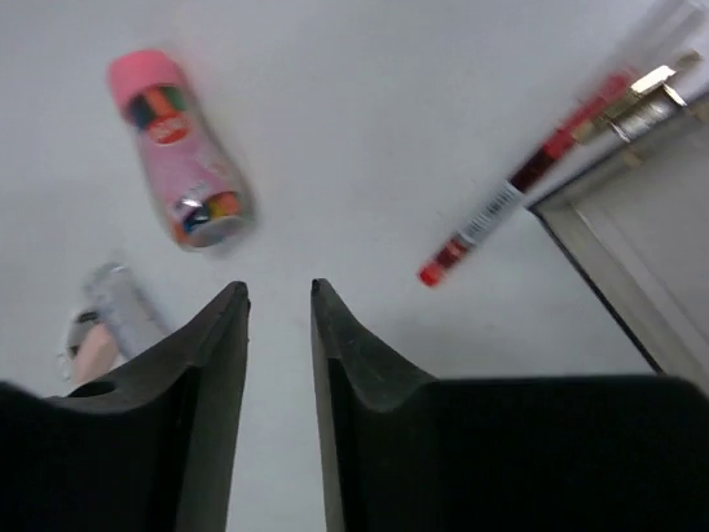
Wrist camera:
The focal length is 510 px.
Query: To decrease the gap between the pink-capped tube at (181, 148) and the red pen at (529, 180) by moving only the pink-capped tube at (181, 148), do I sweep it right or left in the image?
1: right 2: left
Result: 1
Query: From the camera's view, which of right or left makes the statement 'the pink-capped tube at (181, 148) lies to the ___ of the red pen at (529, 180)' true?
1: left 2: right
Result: 1
